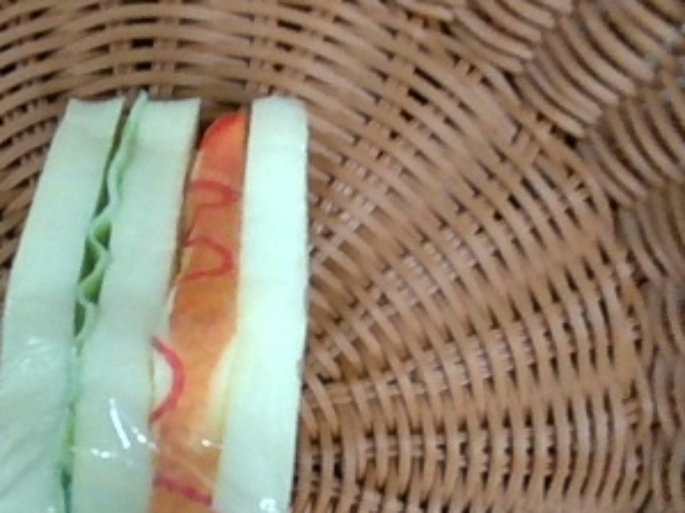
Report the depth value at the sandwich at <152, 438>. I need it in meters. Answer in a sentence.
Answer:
In this image, the depth of the sandwich at <152, 438> is roughly 0.130 meters.
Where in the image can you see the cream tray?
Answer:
I can't spot any cream tray.
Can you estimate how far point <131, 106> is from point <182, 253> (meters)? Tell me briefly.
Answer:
The distance from point <182, 253> to point <131, 106> is 0.036 meters.
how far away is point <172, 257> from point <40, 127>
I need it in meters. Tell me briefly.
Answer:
The straight-line distance between point <40, 127> and point <172, 257> is 0.070 meters.
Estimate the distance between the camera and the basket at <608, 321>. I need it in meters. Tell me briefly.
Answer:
The depth of the basket at <608, 321> is 0.203 meters.
